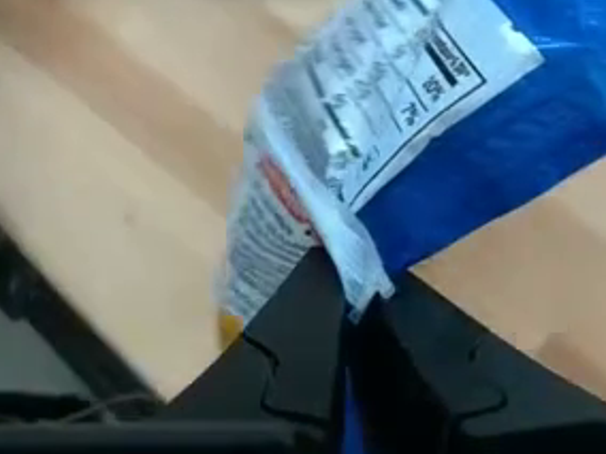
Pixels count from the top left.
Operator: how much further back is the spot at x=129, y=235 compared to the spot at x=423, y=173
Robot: about 17.2 cm
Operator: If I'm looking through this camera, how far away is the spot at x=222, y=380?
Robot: about 6.6 cm
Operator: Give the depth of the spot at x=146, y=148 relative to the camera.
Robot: about 26.6 cm
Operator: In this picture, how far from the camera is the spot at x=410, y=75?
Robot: about 9.9 cm
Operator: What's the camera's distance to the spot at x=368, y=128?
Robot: about 10.0 cm
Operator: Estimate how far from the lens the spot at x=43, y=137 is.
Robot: about 28.5 cm
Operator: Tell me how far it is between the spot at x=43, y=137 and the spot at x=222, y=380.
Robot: about 24.6 cm
